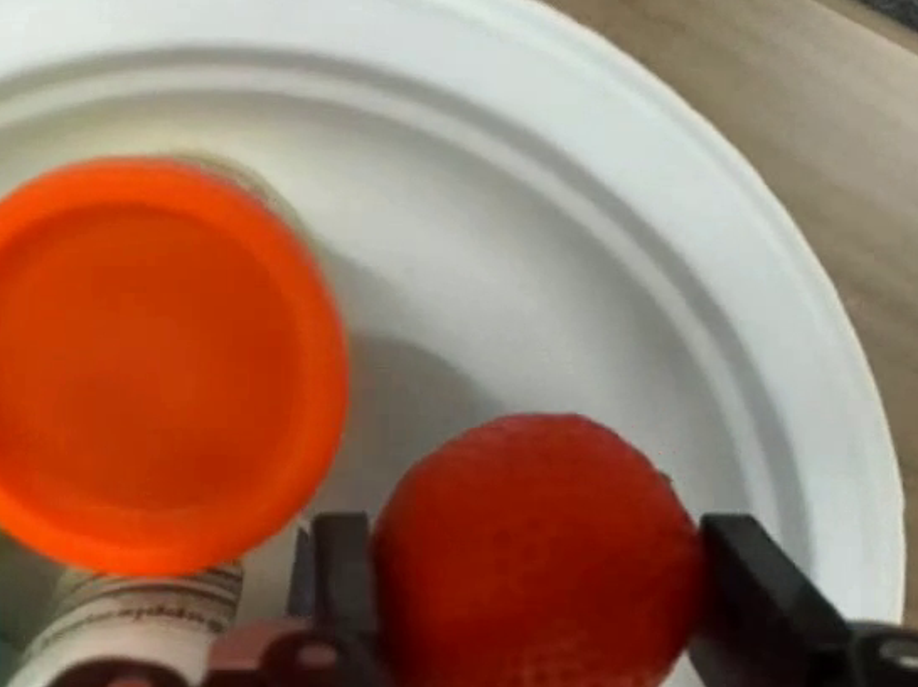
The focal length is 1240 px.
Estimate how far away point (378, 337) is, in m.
0.197
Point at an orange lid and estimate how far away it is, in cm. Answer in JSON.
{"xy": [132, 335], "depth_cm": 14.2}
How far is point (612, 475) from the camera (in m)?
0.155
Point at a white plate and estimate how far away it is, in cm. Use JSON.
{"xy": [566, 256], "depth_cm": 18.5}
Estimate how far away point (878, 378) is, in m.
0.202
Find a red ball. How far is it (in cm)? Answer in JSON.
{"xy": [536, 534], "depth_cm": 14.9}
